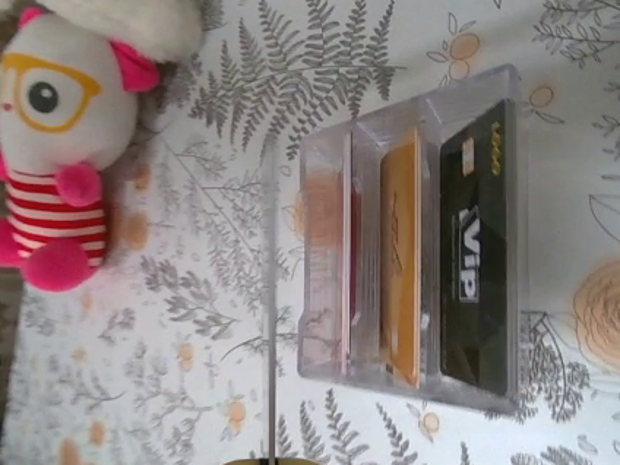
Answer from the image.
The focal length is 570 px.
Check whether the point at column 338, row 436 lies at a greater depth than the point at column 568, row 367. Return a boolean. true
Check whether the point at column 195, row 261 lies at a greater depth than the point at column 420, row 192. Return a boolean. true
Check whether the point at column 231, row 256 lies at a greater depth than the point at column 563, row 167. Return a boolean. true
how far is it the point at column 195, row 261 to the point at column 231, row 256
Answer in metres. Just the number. 0.035
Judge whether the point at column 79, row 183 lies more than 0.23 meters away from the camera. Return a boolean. true
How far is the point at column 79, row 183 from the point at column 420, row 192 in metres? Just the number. 0.271
